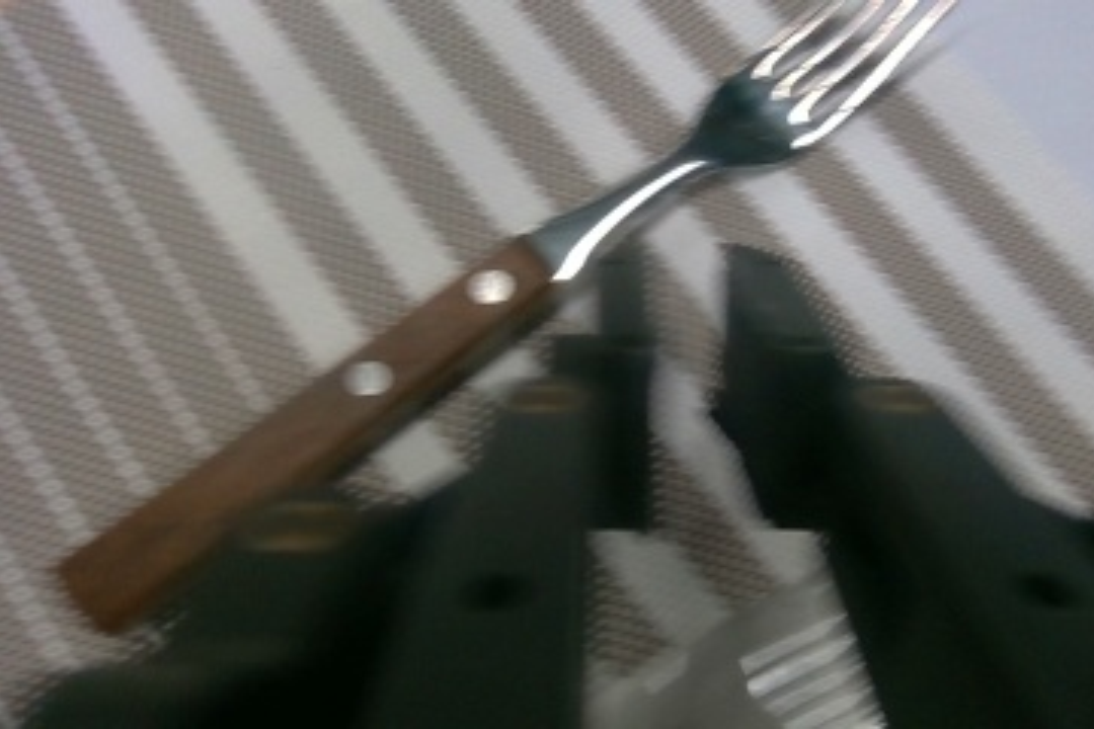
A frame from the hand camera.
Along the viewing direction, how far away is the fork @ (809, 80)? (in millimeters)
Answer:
138 millimeters
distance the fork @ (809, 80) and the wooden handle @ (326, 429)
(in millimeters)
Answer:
116 millimeters
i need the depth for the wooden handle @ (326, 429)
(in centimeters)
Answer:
10.8 centimeters
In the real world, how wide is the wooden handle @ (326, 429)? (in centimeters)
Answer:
1.3 centimeters
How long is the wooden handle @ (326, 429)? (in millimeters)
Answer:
89 millimeters
